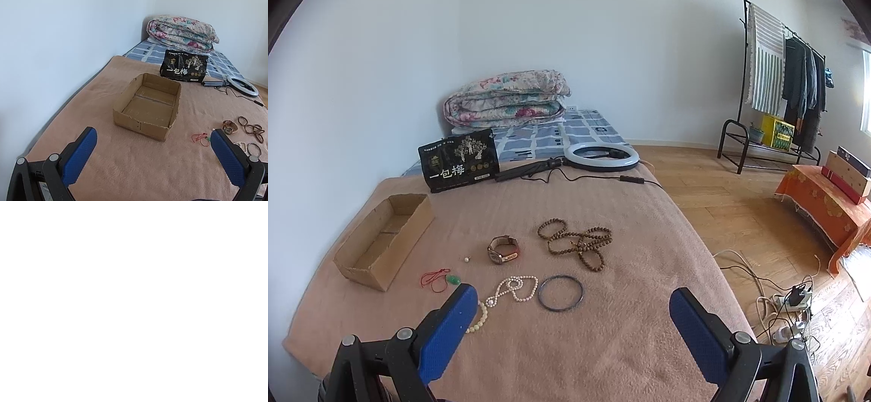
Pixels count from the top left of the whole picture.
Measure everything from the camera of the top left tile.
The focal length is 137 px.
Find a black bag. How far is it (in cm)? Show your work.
Pixel: (184, 68)
Edges: (181, 81), (186, 52)
Span in pixels = √((186 - 181)² + (81 - 52)²) = 29 px
True span ≈ 15.2 cm
Distance = focal length × true span / span in pixels = 137 × 15.2 / 29 = 71.8 cm
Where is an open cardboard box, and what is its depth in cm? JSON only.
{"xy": [147, 105], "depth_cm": 48.8}
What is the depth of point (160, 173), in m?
0.283
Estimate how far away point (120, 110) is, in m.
0.428
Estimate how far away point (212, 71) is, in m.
0.947
